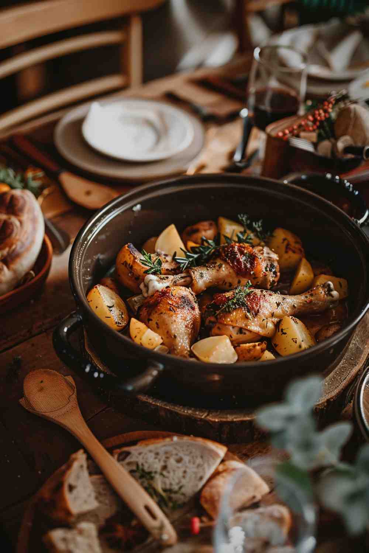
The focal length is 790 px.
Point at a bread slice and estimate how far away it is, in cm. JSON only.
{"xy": [171, 466], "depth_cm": 81.8}
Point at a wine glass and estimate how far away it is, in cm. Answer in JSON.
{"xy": [276, 84], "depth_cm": 122.8}
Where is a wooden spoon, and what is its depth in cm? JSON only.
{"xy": [69, 417], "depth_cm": 88.0}
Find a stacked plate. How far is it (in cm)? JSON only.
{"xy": [130, 139], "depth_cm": 124.9}
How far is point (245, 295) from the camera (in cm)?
90.4
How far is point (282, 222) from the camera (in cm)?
103.0
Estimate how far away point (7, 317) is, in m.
1.00
